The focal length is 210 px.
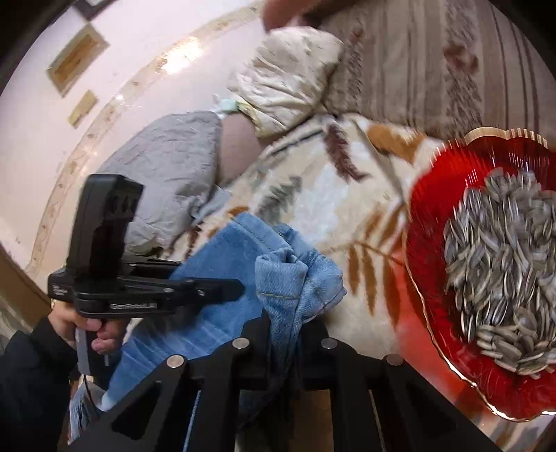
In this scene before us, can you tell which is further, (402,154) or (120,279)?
(402,154)

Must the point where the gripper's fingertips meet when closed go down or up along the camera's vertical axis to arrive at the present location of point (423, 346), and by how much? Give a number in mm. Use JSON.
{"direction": "down", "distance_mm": 24}

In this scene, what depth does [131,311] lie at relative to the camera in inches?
4.16

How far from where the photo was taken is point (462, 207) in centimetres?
11.5

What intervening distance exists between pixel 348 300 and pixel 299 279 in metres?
0.077

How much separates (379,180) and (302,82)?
0.389 meters

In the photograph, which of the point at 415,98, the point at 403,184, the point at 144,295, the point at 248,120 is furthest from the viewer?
the point at 248,120

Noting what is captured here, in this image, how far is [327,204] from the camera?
24.3 cm

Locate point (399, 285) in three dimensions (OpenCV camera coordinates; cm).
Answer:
(8.3, 2.9, 13.3)

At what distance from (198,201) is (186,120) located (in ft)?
0.787

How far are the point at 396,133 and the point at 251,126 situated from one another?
436mm

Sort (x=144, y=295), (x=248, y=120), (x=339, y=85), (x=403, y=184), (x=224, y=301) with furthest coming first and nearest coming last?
1. (x=248, y=120)
2. (x=339, y=85)
3. (x=403, y=184)
4. (x=224, y=301)
5. (x=144, y=295)

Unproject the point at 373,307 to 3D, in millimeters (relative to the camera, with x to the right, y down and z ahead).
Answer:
(64, 44, 135)

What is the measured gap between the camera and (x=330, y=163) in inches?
11.71

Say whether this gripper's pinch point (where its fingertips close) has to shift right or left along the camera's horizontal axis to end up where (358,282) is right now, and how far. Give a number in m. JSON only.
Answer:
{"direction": "right", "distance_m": 0.059}

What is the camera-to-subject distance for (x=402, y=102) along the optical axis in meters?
0.227

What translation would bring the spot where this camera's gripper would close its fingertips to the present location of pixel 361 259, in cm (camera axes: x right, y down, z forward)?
(6.5, -2.4, 3.9)

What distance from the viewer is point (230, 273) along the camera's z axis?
15.7cm

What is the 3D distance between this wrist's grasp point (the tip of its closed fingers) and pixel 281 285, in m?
0.042

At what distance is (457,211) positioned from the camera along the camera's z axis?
116 mm

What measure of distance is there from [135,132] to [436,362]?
1013 mm

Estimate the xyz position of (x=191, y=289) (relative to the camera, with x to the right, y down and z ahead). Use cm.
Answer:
(-6.1, 3.0, 13.4)

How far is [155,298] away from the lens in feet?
0.384

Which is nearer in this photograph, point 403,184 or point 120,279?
point 120,279

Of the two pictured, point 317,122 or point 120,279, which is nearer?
point 120,279

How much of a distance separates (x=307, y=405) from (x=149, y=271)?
17.5 centimetres

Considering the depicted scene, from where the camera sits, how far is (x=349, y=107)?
0.367m
